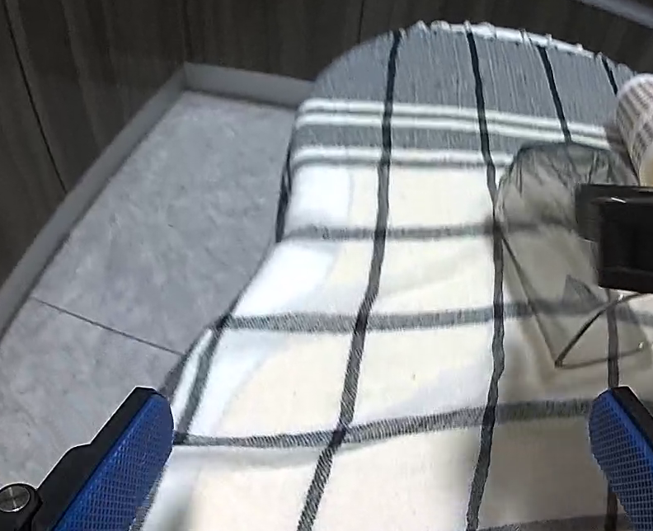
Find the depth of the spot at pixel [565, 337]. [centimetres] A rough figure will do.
I'd estimate 21 centimetres.

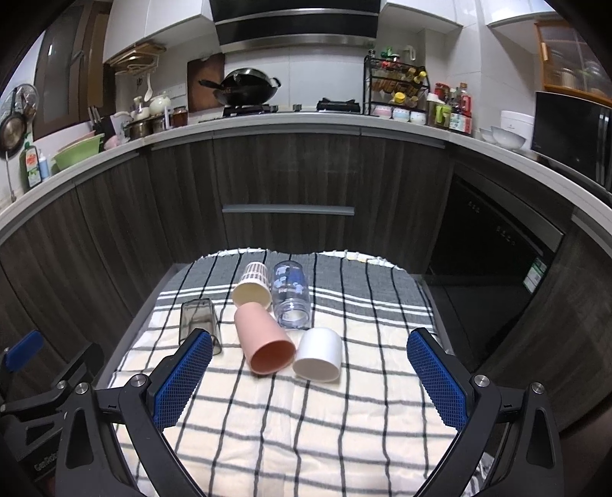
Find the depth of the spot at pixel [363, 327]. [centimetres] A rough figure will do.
I'd estimate 40 centimetres.

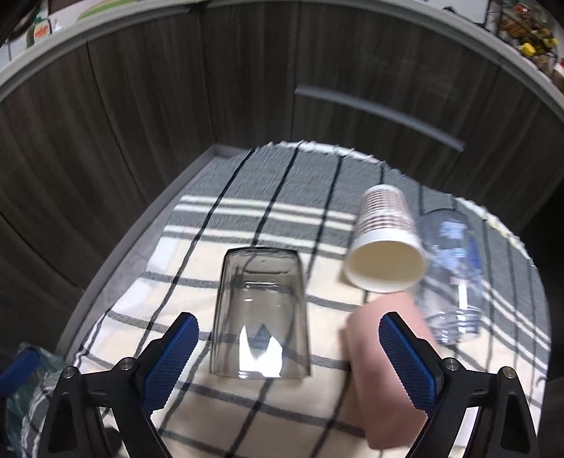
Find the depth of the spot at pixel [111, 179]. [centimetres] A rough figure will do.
I'd estimate 57 centimetres.

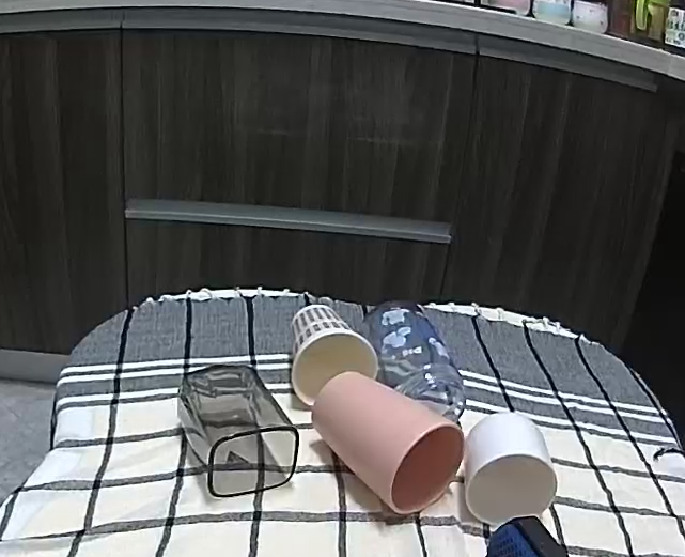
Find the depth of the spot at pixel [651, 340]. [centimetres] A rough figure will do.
I'd estimate 113 centimetres.

